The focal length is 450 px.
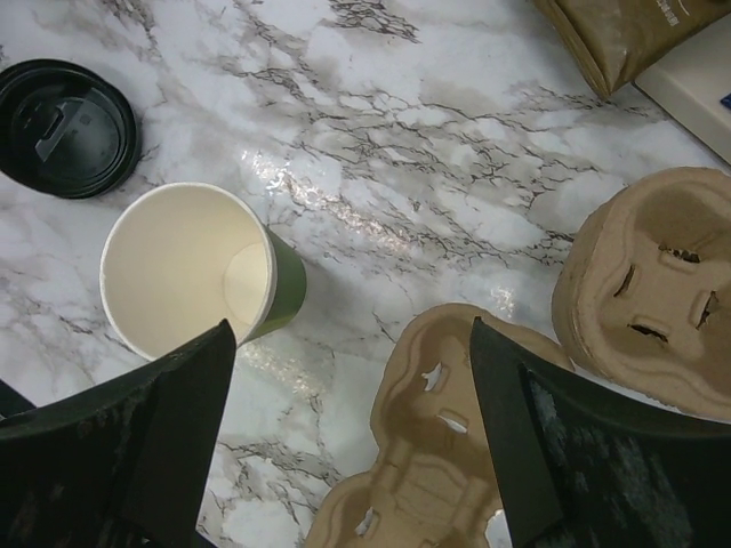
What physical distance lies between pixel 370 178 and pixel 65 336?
26.0 cm

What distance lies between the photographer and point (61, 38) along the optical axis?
35.7 cm

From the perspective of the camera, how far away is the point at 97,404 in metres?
0.084

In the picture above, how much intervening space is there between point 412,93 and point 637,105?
14.8 cm

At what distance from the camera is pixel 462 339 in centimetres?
28.6

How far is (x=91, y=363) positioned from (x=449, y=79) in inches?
13.13

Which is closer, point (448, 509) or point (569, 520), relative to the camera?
point (569, 520)

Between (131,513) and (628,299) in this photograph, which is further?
(628,299)

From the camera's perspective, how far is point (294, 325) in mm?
314

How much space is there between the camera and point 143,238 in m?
0.229

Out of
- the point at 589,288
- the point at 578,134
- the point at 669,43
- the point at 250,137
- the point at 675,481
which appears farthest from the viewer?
the point at 250,137

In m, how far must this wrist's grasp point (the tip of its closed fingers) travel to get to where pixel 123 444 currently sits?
0.078

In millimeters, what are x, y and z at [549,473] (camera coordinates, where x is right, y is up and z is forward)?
(35, -38, 85)

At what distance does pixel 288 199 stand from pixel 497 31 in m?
0.186

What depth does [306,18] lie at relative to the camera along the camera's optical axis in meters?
0.328

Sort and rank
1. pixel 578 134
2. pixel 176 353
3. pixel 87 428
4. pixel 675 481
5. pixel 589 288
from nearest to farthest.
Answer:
pixel 675 481, pixel 87 428, pixel 176 353, pixel 589 288, pixel 578 134

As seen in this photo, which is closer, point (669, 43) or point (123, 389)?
point (123, 389)

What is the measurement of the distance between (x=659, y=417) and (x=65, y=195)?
365 mm

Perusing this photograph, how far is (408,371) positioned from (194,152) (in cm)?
22.5

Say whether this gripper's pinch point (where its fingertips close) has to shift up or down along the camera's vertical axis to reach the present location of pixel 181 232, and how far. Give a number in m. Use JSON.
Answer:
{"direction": "up", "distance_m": 0.044}

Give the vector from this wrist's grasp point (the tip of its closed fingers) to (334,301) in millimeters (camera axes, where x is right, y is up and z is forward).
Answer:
(-18, 2, 162)

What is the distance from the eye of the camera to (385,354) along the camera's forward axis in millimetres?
303

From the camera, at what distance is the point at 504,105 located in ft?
0.996

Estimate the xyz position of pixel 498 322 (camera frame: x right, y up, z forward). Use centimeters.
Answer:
(7.4, -2.6, 25.5)

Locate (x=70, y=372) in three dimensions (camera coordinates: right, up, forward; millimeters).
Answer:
(-226, -73, 336)

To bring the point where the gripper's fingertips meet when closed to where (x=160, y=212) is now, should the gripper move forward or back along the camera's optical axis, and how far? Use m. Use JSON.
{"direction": "forward", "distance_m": 0.078}

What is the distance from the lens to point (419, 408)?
291mm
